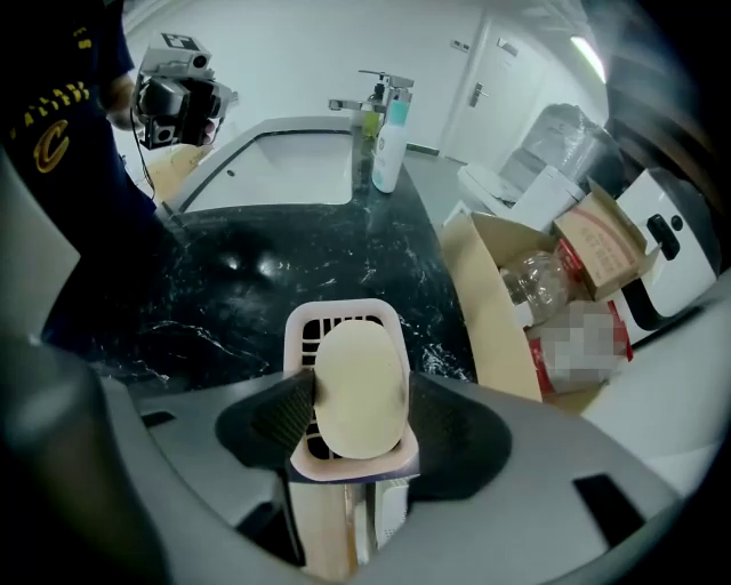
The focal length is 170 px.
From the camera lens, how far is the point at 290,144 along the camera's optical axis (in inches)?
16.23

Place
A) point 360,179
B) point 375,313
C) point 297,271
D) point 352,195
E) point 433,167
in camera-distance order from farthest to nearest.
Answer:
point 433,167, point 360,179, point 352,195, point 297,271, point 375,313

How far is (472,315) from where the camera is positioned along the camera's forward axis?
14.30 inches

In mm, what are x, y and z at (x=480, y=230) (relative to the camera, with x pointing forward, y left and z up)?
(448, -355, 175)

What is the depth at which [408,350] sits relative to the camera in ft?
0.47

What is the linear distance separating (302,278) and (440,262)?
0.16 m

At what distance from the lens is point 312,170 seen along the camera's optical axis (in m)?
0.45

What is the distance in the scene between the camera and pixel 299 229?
0.19 meters

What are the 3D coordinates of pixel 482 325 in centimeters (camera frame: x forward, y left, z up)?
(33.4, -26.6, -8.3)

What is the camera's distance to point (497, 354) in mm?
289

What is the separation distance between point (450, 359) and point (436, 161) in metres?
2.70

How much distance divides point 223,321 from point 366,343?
0.13 m

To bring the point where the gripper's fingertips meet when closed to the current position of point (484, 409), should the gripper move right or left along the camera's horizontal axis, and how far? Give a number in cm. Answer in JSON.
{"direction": "right", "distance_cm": 4.7}

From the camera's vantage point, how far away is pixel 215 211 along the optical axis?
7.58 inches

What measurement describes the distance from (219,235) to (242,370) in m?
0.17

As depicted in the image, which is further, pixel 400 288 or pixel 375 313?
pixel 400 288

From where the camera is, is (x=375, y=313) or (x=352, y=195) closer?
(x=375, y=313)

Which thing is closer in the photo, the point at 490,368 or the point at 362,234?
the point at 362,234

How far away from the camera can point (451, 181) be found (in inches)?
67.28

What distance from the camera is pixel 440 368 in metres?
0.14

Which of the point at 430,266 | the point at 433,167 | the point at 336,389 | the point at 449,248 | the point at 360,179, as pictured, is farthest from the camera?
the point at 433,167

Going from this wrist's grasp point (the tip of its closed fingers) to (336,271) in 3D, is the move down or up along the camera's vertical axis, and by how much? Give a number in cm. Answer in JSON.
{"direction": "up", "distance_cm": 7.0}

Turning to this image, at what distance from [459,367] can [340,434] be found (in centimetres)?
11.6

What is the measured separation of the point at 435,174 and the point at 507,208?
4.859 ft

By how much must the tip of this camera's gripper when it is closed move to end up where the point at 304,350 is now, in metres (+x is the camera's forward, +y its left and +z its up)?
(0.017, 0.038, 0.005)

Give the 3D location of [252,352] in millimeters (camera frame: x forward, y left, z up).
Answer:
(124, 92, -54)

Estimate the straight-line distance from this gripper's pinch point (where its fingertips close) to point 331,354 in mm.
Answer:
26
